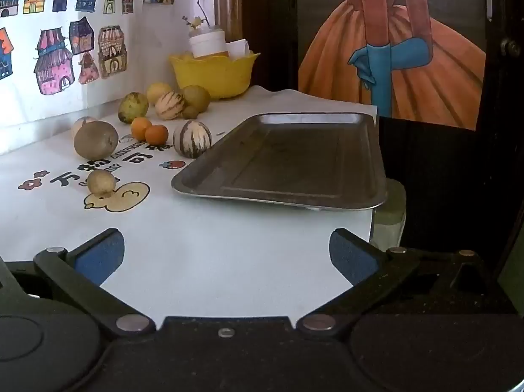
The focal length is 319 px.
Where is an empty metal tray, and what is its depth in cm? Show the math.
Position in the image: (291, 160)
Edge pixels: (184, 167), (381, 159)
Size in pixels = √((381 − 184)² + (167 − 159)²) = 197 px
Actual size ≈ 21.6 cm
Depth = focal length × actual size / size in pixels = 319 × 21.6 / 197 = 35.0 cm
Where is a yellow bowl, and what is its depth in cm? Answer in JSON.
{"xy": [214, 75], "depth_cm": 65.0}
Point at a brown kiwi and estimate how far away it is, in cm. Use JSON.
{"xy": [96, 140], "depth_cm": 37.8}
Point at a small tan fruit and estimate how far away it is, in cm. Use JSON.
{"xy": [100, 183], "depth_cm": 29.9}
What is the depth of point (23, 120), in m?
0.415
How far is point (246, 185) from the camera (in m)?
0.322
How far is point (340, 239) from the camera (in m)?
0.114
